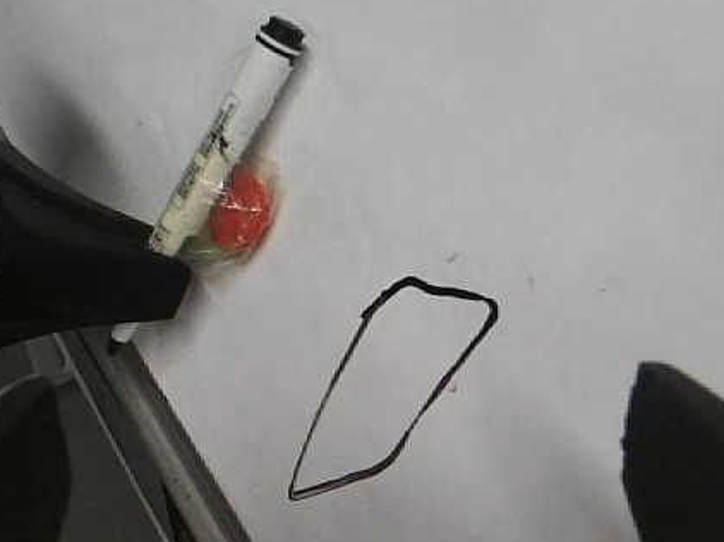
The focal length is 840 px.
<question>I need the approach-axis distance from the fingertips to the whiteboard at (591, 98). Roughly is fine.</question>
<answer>4 inches</answer>
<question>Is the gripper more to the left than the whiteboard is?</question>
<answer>yes</answer>
